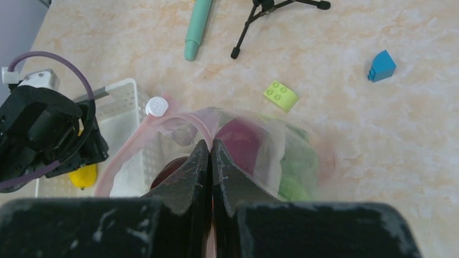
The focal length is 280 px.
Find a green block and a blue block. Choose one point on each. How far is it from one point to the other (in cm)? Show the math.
Green block: pixel (279, 94), depth ≈ 45.4 cm
Blue block: pixel (382, 69), depth ≈ 40.3 cm
Difference across the image ≈ 14.6 cm
Depth difference = 45.4 - 40.3 = 5.1 cm
Straight-line distance = √(difference across the image² + depth difference²) = √(14.6² + 5.1²) = 15.5 cm
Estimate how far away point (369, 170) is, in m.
0.388
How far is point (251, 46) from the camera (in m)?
0.530
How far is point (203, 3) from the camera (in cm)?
57.0
